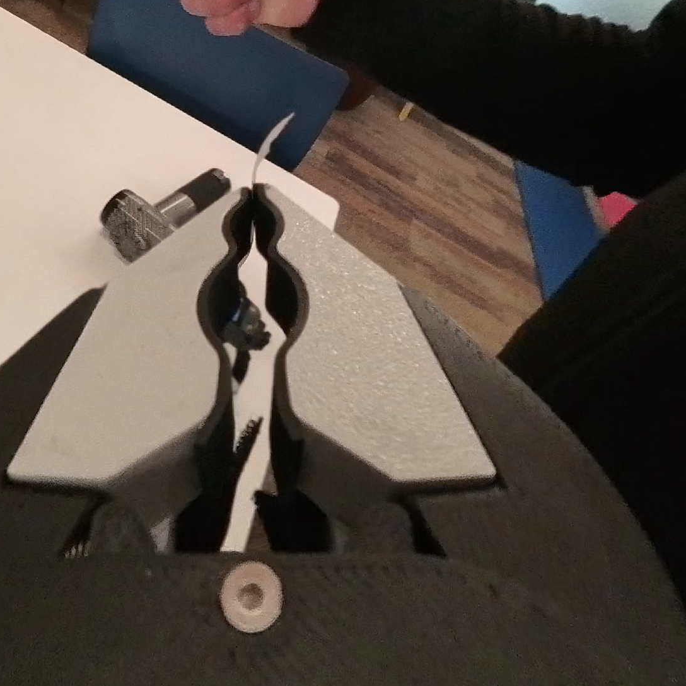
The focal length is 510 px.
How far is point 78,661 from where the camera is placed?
1.89 inches

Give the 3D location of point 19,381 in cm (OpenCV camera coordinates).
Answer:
(-4.9, 0.6, 7.2)

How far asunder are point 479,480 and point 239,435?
1.713ft

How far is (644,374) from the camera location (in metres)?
0.241

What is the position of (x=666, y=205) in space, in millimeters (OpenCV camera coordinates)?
(150, -69, 263)

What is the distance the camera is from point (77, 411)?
0.069 m

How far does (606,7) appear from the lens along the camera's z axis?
3192 millimetres

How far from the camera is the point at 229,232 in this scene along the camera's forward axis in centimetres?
10.7

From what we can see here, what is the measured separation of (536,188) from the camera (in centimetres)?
340.8

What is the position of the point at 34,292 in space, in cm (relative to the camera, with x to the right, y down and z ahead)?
(-34.6, -5.6, 51.7)

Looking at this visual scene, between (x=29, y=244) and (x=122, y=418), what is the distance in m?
0.595

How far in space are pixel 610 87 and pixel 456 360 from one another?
36.4 centimetres

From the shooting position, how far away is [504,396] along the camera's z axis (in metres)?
0.082

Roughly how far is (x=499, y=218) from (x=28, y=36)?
2611mm

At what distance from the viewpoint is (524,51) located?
340 millimetres

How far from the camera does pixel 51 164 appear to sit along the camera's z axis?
2.001 ft
